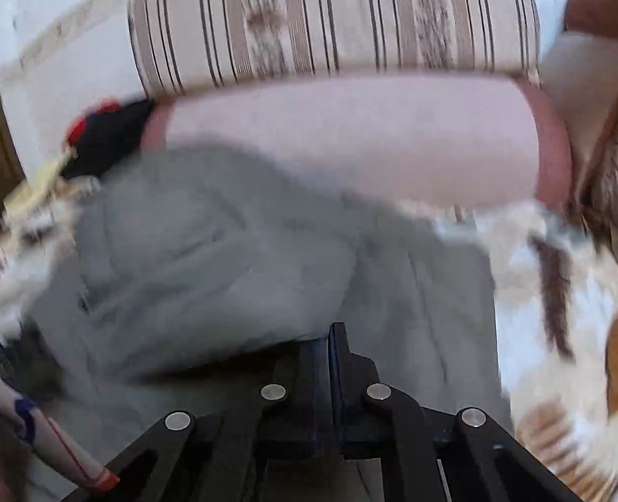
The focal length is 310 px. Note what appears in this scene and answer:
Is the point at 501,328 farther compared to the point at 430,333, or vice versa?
the point at 501,328

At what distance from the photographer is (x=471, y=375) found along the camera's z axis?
17.7cm

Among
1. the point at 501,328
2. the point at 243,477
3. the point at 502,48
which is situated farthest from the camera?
the point at 502,48

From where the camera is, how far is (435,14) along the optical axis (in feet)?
1.167

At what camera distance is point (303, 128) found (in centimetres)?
42.6

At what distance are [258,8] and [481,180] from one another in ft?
1.469

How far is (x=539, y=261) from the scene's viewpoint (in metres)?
0.303

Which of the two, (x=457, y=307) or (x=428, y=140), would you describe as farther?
(x=428, y=140)

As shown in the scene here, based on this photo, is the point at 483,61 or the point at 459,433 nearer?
the point at 459,433

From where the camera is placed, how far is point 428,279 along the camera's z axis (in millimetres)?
237

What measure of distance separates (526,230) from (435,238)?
207 millimetres

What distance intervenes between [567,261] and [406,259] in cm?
25.0

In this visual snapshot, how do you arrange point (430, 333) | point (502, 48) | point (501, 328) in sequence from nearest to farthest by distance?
1. point (430, 333)
2. point (501, 328)
3. point (502, 48)

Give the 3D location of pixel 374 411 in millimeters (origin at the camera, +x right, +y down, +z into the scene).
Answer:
(17, 43, 72)

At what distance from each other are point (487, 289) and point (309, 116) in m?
0.340

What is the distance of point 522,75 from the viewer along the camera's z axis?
1.302 ft

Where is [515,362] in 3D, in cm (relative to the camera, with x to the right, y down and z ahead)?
(18.6, 10.2, 21.8)

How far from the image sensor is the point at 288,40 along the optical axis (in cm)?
40.3

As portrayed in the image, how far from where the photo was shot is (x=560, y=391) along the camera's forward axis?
182mm

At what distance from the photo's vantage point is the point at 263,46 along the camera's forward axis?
1.346ft

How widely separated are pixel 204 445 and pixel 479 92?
0.533 meters

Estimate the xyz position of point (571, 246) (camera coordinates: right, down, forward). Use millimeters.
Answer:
(363, -6, 309)

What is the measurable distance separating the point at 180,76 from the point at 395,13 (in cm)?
37.7
